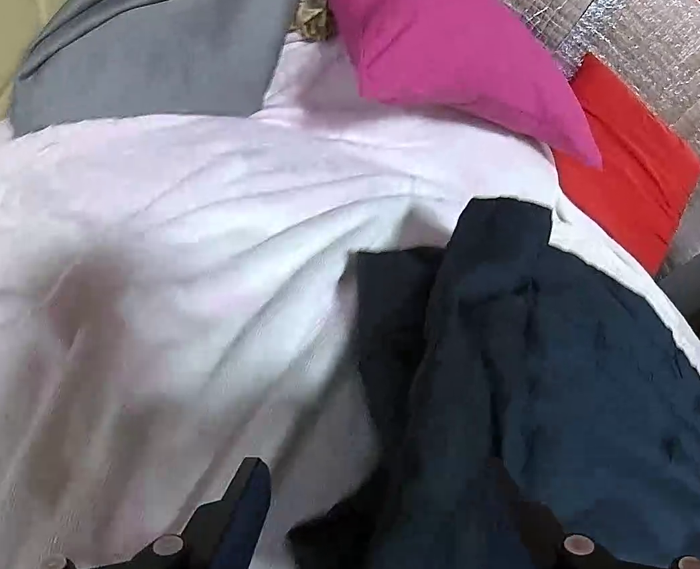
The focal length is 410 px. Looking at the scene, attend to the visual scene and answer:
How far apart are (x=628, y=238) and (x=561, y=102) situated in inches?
16.83

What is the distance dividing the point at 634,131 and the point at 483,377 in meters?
0.836

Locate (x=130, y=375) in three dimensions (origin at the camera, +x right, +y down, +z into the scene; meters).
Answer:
(-0.110, 0.041, 0.181)

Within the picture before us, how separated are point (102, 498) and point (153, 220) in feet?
0.572

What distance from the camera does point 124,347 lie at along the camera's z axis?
189mm

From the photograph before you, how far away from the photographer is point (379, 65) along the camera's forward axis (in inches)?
12.81

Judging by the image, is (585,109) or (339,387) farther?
(585,109)

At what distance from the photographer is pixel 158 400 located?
17.8 cm

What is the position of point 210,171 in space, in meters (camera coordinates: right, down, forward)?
(-0.107, -0.091, 0.300)

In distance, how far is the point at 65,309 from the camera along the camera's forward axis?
18.7 cm

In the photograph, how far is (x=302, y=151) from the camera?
0.371m

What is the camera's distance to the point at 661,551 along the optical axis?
16.9 cm

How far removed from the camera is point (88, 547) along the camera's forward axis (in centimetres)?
12.4

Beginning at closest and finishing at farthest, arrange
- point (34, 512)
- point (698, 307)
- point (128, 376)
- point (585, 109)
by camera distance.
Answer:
point (34, 512) → point (128, 376) → point (585, 109) → point (698, 307)

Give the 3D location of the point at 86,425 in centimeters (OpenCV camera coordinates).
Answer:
(-12.6, 6.0, 15.7)

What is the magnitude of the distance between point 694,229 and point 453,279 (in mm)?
1051

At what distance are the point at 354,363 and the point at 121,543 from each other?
0.518 ft

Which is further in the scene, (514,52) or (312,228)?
(514,52)

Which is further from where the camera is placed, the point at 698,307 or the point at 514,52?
the point at 698,307

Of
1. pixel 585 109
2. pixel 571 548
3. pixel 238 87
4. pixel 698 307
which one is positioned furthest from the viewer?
pixel 698 307

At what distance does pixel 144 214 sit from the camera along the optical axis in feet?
0.821

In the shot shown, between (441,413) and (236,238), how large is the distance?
0.556 ft

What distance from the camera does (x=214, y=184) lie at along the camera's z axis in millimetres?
291
